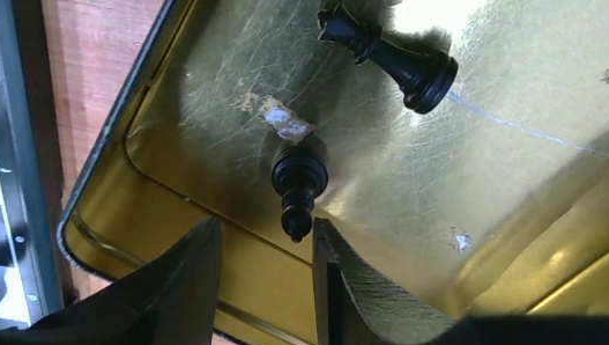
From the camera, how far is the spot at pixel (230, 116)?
About 0.16 metres.
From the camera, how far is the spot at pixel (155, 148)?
About 0.17 metres.
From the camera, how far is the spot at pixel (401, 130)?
About 0.16 metres.
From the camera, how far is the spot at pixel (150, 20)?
About 0.15 metres.
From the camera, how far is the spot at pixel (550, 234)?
About 0.18 metres.
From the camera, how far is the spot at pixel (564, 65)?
About 0.15 metres.
